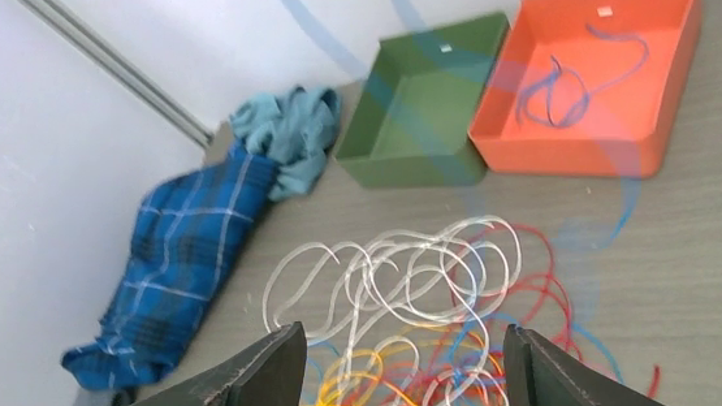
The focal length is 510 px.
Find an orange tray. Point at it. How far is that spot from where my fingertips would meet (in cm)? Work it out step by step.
Where the fingertips would meet: at (404, 340), depth ≈ 14.9 cm
Orange tray: at (656, 3), depth ≈ 51.6 cm
Ahead = object depth − fingertip depth = 51.6 − 14.9 = 36.7 cm
Right of the fingertips ≈ 25.1 cm
Down from the fingertips ≈ -30.1 cm
Distance = √(ahead² + right² + down²) = √(36.7² + 25.1² + (-30.1)²) = 53.7 cm
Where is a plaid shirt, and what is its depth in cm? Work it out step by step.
Pixel: (194, 221)
Opposite edges: (106, 388), (235, 144)
Size in pixels = √((235 − 106)² + (388 − 144)²) = 276 px
Physical size ≈ 38.0 cm
Depth = focal length × physical size / size in pixels = 510 × 38.0 / 276 = 70.2 cm
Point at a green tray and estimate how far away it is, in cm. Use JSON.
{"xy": [405, 139], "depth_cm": 66.6}
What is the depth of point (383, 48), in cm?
68.3
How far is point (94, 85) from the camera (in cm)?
81.3
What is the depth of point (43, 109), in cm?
75.0
